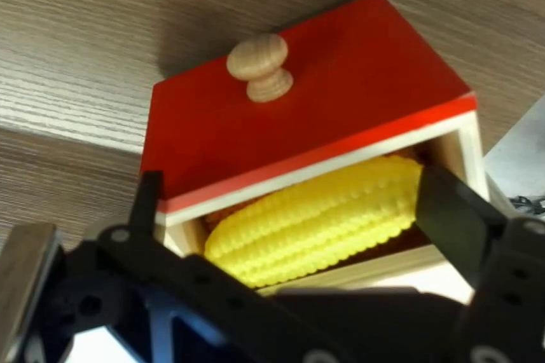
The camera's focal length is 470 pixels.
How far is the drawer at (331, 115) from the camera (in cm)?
15.7
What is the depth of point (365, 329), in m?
0.09
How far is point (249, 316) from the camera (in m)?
0.08
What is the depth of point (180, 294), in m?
0.09
